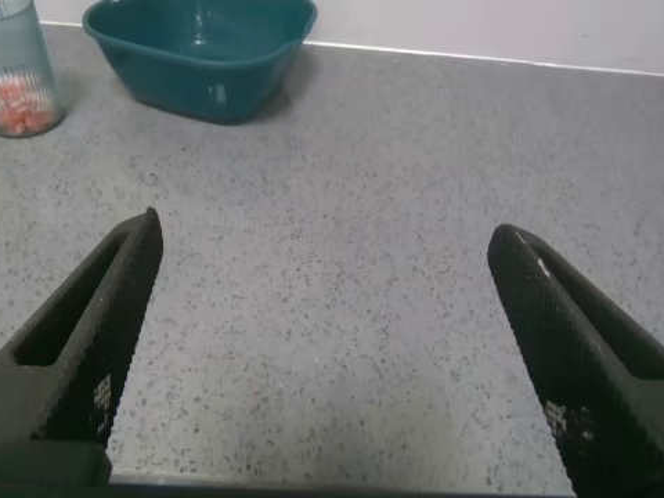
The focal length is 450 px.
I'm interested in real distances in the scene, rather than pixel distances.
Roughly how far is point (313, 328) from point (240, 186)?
159 mm

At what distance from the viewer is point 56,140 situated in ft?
1.342

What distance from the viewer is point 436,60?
2.069ft

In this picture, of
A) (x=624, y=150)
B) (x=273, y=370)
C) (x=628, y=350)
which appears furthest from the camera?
(x=624, y=150)

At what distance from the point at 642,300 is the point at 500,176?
0.161 meters

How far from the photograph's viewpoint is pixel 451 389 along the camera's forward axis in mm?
293

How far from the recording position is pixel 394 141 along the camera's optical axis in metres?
0.477

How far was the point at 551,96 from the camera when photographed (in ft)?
1.950

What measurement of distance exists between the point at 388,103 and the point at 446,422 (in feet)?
1.230

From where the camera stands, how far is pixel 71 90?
470 millimetres

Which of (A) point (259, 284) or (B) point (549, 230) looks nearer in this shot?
(A) point (259, 284)

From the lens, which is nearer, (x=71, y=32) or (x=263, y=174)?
(x=263, y=174)

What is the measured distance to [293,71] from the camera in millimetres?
558

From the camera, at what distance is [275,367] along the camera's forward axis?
0.284 meters

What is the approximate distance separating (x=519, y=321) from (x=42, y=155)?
1.418 feet

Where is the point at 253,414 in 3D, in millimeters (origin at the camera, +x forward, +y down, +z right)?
(261, 98, -47)

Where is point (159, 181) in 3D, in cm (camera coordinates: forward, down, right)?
(38.7, -6.0, -15.3)

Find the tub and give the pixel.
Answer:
[202,51]
